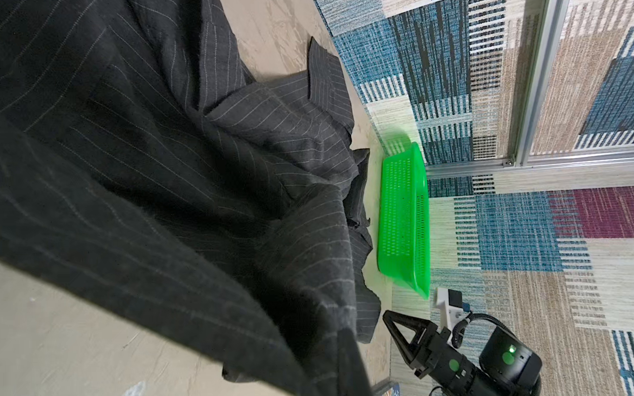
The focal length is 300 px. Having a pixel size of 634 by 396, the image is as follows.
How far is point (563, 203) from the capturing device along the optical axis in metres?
0.788

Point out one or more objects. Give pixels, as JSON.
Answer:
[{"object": "shirt", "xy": [135, 126]}]

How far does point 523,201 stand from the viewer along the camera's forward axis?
837 millimetres

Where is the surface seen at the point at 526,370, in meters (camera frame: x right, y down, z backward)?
(0.309, 0.236, -0.435)

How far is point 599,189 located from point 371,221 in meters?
0.640

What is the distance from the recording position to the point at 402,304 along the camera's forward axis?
88.2 cm

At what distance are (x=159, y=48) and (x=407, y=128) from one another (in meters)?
0.724

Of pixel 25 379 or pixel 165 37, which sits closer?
pixel 25 379

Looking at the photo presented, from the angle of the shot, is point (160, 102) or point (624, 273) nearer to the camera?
point (160, 102)

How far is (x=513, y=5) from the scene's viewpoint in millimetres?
481

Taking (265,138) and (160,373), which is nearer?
(160,373)

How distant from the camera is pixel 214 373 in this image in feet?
0.930

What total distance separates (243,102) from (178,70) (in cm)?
6.3

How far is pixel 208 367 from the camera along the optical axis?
0.910 feet

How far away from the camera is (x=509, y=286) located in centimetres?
78.5

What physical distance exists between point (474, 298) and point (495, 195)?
0.299 meters

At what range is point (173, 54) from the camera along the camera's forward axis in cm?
22.9

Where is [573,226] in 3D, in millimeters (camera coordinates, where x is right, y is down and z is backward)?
(690, 69, -760)
